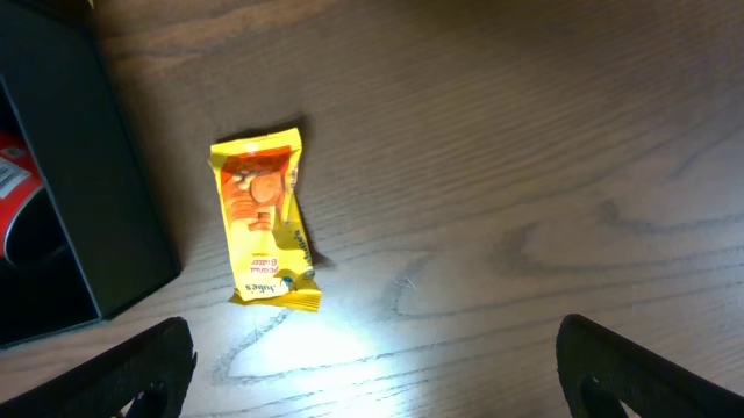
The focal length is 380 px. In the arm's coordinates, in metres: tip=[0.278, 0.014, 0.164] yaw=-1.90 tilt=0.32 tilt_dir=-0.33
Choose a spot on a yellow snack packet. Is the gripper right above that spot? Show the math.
Yellow snack packet: pixel (254, 161)
Spot straight below the gripper: (369, 229)
Offset right in the picture ≈ -0.076 m
Offset up in the picture ≈ 0.048 m
Picture right, in the arm's axes = (cos(yaw), sin(yaw)) = (cos(-1.90), sin(-1.90)) = (-0.323, -0.946)
Picture up, in the arm's axes = (-sin(yaw), cos(yaw)) = (0.946, -0.323)
Move = offset right × picture right + offset up × picture up = -0.076 × (-0.323, -0.946) + 0.048 × (0.946, -0.323) = (0.070, 0.056) m
Target = tip + move = (0.278, 0.014) + (0.070, 0.056) = (0.348, 0.070) m
Distance to move = √(0.070² + 0.056²) = 0.090 m
Lined up (within 0.02 m)? 0.090 ≥ 0.02, so no
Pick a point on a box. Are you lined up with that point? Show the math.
Box: pixel (117, 262)
Spot straight below the gripper: (369, 229)
Offset right in the picture ≈ -0.145 m
Offset up in the picture ≈ -0.011 m
Picture right, in the arm's axes = (cos(yaw), sin(yaw)) = (cos(-1.90), sin(-1.90)) = (-0.323, -0.946)
Picture up, in the arm's axes = (-sin(yaw), cos(yaw)) = (0.946, -0.323)
Move = offset right × picture right + offset up × picture up = -0.145 × (-0.323, -0.946) + (-0.011) × (0.946, -0.323) = (0.036, 0.141) m
Target = tip + move = (0.278, 0.014) + (0.036, 0.141) = (0.314, 0.155) m
Distance to move = √(0.036² + 0.141²) = 0.146 m
Lined up (within 0.02 m)? 0.146 ≥ 0.02, so no
